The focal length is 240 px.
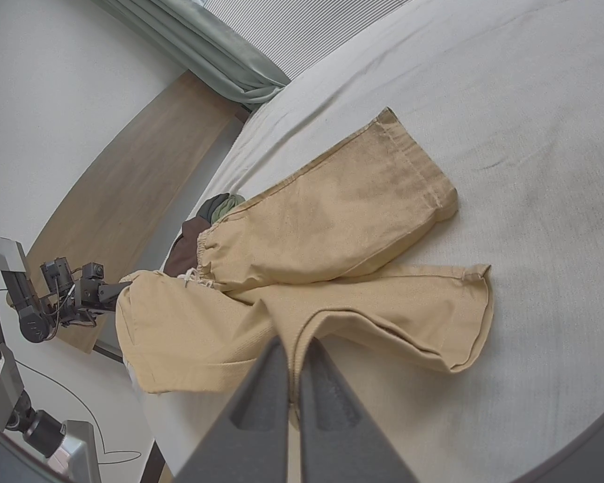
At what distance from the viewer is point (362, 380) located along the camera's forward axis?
0.177 metres

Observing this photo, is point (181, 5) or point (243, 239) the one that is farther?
point (181, 5)

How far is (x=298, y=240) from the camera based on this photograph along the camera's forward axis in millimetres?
328

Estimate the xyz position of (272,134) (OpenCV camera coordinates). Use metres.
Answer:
(-0.097, -0.359, 0.760)

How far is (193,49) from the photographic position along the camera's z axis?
958 millimetres

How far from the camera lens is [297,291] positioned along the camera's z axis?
28.2 centimetres

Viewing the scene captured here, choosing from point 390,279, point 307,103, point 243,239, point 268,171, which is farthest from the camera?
point 307,103

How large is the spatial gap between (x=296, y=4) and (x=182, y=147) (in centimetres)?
90.1

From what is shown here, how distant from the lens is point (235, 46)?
97.5cm

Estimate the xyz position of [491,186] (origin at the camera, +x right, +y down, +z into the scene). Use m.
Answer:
(0.171, -0.044, 0.181)

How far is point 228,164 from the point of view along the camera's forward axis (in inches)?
37.96

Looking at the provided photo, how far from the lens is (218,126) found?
1194 millimetres

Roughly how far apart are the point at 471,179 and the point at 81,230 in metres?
1.161

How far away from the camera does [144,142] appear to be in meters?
0.935

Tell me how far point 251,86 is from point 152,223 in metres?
0.890

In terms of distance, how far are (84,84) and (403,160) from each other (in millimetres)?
1403

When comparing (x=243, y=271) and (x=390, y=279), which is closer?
(x=390, y=279)

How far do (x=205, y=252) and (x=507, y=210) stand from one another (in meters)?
0.486

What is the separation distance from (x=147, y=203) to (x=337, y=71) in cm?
92.0

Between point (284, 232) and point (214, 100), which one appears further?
point (214, 100)

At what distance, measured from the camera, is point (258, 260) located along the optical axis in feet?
1.074

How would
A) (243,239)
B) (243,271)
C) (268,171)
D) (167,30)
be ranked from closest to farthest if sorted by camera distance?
(243,271) < (243,239) < (268,171) < (167,30)

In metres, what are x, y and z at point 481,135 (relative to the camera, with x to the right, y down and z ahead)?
(0.193, -0.106, 0.208)
